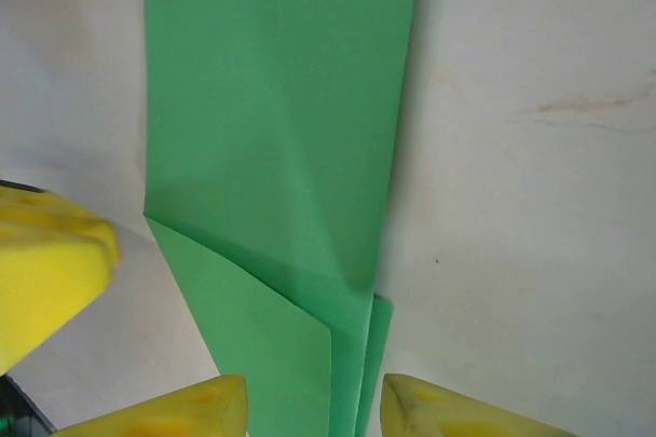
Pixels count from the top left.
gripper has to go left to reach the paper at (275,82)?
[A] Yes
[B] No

[A] Yes

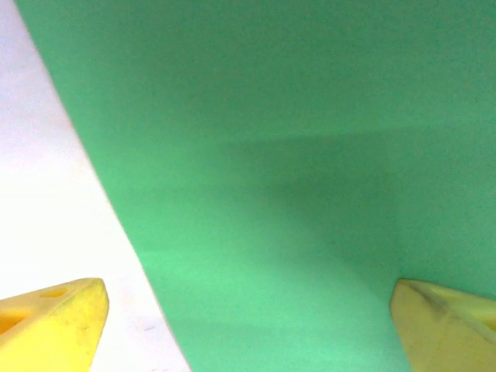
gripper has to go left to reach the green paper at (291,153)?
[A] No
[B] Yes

[A] No

